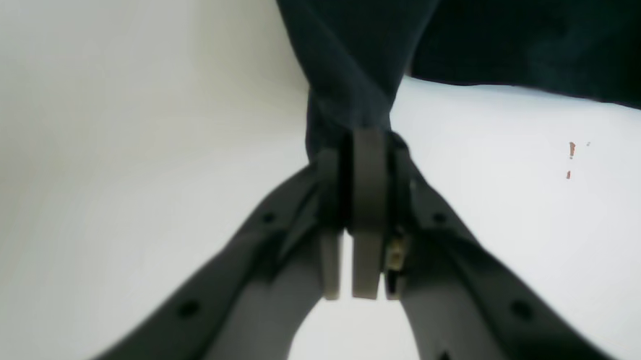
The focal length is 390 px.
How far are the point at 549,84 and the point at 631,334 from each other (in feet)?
0.524

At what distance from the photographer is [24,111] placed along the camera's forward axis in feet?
0.817

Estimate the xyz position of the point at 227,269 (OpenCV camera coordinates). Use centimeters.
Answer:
(-1.6, 1.6, 7.3)

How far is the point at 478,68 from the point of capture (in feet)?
0.766

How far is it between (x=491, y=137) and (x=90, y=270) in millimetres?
252

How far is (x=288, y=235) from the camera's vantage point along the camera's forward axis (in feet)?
0.273

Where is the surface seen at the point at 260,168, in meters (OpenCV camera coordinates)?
(-0.035, -0.007, 0.240)

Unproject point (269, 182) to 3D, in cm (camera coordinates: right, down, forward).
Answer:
(-3.0, 0.2, 23.9)

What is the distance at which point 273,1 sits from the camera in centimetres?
24.5

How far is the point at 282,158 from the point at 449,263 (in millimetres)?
178

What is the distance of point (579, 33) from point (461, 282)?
0.785 ft

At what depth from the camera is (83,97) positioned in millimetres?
248

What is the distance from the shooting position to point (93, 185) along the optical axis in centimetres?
24.6

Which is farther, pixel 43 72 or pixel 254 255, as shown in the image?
pixel 43 72

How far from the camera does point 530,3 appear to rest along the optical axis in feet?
0.755

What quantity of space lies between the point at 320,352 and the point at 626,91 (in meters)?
0.247

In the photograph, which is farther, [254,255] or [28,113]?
[28,113]

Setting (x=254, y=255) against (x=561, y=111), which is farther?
(x=561, y=111)

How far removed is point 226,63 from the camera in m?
0.245

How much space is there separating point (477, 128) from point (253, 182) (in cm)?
14.1

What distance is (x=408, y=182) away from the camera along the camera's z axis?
0.095m
